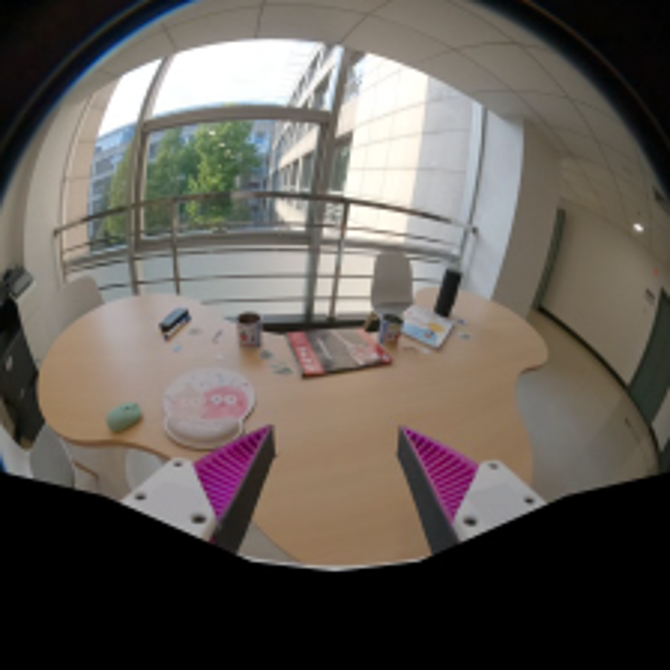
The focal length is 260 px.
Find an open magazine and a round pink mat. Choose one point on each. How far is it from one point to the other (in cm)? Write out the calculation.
Open magazine: at (339, 351), depth: about 77.4 cm
Round pink mat: at (210, 405), depth: about 52.4 cm
Gap in the image plane: about 31.0 cm
Depth gap = 77.4 - 52.4 = 25.0 cm
Straight-line distance = sqrt(gap in the image plane^2 + depth gap^2) = sqrt(31.0^2 + 25.0^2) = 39.8 cm
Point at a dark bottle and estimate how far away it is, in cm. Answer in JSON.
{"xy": [450, 291], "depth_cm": 107.6}
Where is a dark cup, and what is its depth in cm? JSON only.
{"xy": [249, 333], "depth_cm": 70.4}
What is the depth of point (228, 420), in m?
0.49
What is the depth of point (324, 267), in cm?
213.9
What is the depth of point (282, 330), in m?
2.24
